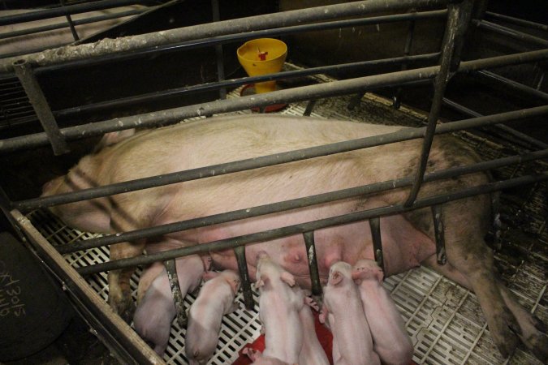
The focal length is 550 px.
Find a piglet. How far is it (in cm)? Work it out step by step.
Pixel: (162, 299)
Edge pixels: (143, 338), (185, 256)
Span in the image = sqrt((185 - 143)^2 + (338 - 256)^2) = 92 px
Actual span: about 28.7 cm
Depth = focal length * actual span / span in the image = 550 * 28.7 / 92 = 171.6 cm
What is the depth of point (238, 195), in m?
1.81
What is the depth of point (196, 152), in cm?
186.7
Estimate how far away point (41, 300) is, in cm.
178.7
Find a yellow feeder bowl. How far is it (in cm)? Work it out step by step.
Pixel: (262, 60)
Edge pixels: (262, 92), (263, 38)
Span in the image = sqrt((263 - 262)^2 + (92 - 38)^2) = 54 px
Actual span: about 25.1 cm
Depth = focal length * actual span / span in the image = 550 * 25.1 / 54 = 255.6 cm
